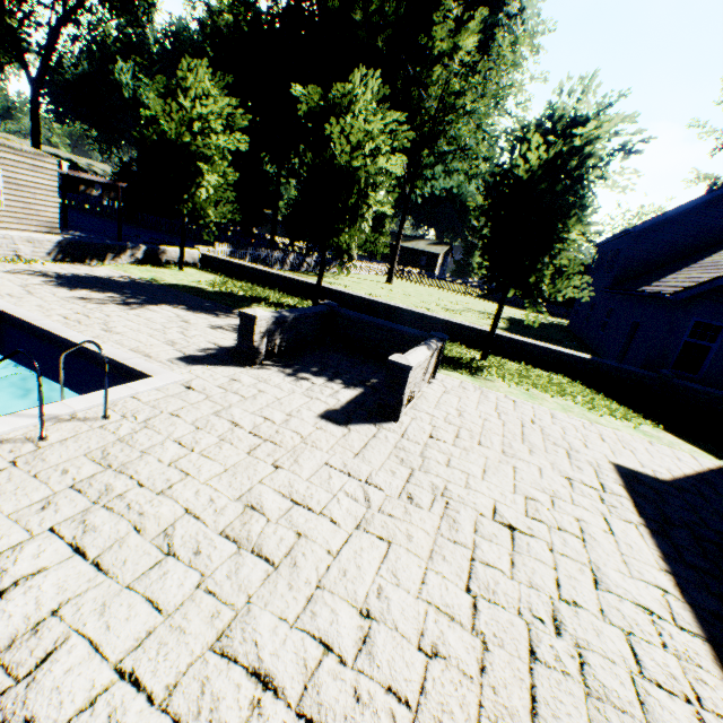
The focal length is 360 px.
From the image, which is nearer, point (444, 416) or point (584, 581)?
point (584, 581)

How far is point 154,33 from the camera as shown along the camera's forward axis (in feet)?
228

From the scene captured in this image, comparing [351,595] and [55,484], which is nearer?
[351,595]

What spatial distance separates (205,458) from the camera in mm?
4238

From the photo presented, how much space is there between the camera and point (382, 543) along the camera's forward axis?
357 centimetres

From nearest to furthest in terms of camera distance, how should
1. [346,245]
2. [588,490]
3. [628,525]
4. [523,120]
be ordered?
[628,525] < [588,490] < [523,120] < [346,245]

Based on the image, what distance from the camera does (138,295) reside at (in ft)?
34.7

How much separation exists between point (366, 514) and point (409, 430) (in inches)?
90.5

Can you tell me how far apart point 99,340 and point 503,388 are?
9196 mm

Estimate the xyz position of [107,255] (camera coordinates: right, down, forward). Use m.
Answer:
(-9.87, -4.11, 14.06)

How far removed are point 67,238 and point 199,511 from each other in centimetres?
1394

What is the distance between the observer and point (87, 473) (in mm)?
3619

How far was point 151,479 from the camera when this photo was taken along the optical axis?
3.73 meters

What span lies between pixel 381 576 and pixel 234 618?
1249 millimetres

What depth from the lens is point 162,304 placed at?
10.2 metres

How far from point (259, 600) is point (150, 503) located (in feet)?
4.82

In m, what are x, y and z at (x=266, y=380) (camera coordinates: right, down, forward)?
(-1.78, 0.35, 6.76)

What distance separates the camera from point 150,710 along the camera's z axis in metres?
2.04

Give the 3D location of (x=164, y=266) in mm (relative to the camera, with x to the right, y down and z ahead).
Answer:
(-8785, -4254, 16109)

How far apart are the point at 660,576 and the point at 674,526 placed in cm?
145

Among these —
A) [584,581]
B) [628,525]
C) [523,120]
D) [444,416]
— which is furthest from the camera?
[523,120]

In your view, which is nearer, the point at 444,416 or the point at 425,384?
the point at 444,416

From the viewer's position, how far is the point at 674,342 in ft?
43.0
